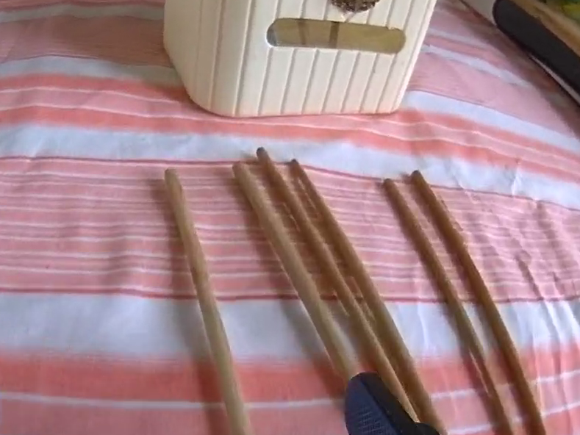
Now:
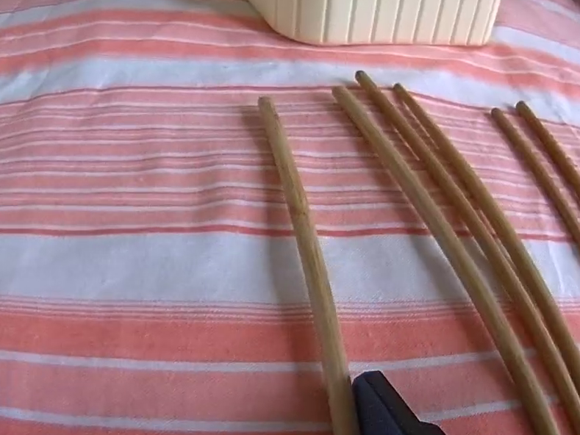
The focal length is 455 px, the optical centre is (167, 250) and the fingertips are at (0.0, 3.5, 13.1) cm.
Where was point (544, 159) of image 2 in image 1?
[428, 226]
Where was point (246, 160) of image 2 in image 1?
[149, 231]
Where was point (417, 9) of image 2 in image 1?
[327, 84]
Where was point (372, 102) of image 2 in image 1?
[266, 177]
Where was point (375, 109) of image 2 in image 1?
[268, 184]
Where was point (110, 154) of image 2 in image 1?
[38, 221]
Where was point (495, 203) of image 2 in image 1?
[365, 270]
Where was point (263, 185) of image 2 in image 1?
[162, 254]
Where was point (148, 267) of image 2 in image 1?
[63, 322]
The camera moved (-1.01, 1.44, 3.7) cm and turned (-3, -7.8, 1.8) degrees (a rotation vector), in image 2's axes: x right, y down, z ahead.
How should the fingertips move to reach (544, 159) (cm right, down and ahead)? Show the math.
In image 1: (428, 226)
Lens distortion: too large to triangulate
Depth: about 15.8 cm
Right of the camera: about 18.0 cm
Down from the camera: about -4.3 cm
Offset = (right, down, depth) - fingertips = (18.0, -4.3, 15.8) - (0.0, 3.5, 13.1) = (18.0, -7.8, 2.7) cm
If I closed now, would that point be between the fingertips? no
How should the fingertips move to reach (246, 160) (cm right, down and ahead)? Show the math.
In image 1: (149, 231)
Lens distortion: small
With the camera's turn undone = (149, 231) rotated by (3, 7.8, -1.8) degrees = (210, 207)
Shift in y = 207 - 160 = 47 px
Pixels from centre = 207 - 250 = -43 px
Depth = (focal length * move down - pixels from centre * move ahead) / shift = (455 * 1.44 - (-43) * 3.7) / 47 = (655.2 - (-159.1)) / 47 = 814.3 / 47 = 17.3 cm
Right of the camera = (x - centre x) * depth / focal length = (246 - 167) * 17.3 / 455 = 3.0 cm
Down from the camera = (y - centre y) * depth / focal length = (160 - 250) * 17.3 / 455 = -3.4 cm
Offset = (right, down, depth) - fingertips = (3.0, -3.4, 17.3) - (0.0, 3.5, 13.1) = (3.0, -6.9, 4.2) cm
If I closed now, would that point be between the fingertips? no
